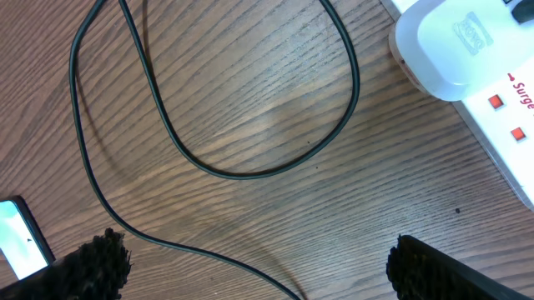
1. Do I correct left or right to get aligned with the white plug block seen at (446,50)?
right
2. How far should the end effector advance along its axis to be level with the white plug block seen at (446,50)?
5.2 centimeters
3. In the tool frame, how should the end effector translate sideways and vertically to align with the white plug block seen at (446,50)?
right: 7.9 centimeters, up: 6.2 centimeters
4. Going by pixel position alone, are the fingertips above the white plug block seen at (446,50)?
no
